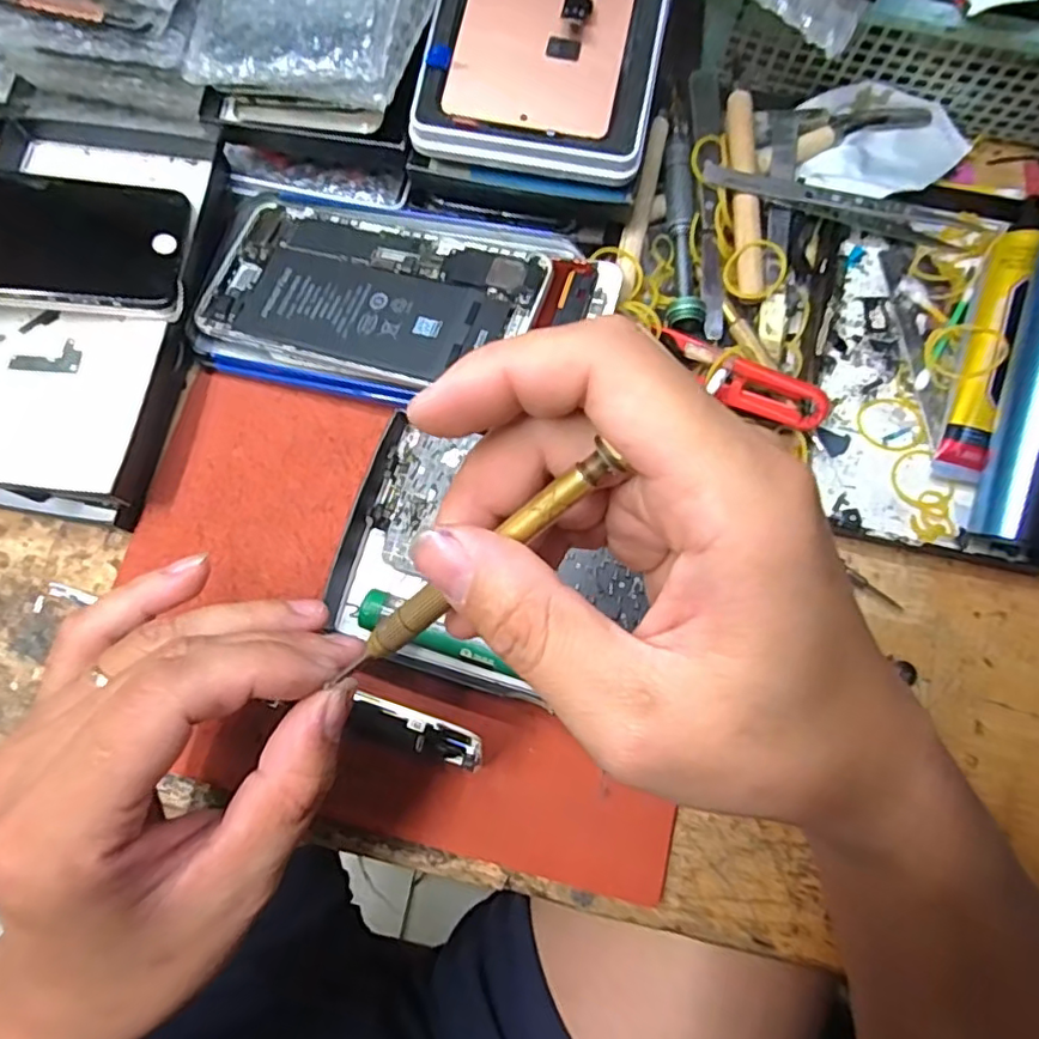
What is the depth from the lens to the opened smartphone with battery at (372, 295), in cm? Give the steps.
Opposite edges: (214, 274), (529, 324)
Actual size across the line of sight: about 14.6 cm
Apparent size = sqrt((529 - 214)^2 + (324 - 274)^2) = 319 px
Focal length: about 680 px
Depth = focal length * actual size / apparent size = 680 * 14.6 / 319 = 31.1 cm
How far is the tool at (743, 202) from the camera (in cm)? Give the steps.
Opposite edges: (737, 89), (752, 299)
Actual size across the line of sight: about 9.8 cm
Apparent size = sqrt((752 - 737)^2 + (299 - 89)^2) = 211 px
Depth = focal length * actual size / apparent size = 680 * 9.8 / 211 = 31.6 cm
